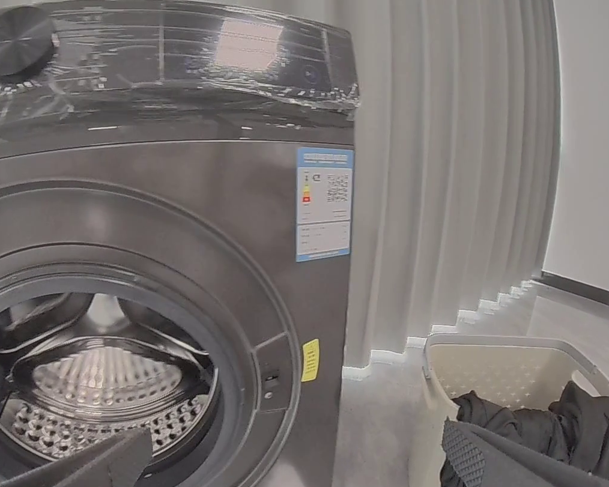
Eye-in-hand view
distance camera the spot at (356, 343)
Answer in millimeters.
1039mm
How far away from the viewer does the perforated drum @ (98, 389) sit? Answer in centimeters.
46.6cm
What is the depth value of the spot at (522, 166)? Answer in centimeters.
150.2cm
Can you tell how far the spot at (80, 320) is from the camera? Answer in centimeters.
46.0cm
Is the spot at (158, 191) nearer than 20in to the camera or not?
yes
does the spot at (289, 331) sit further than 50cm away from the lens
no
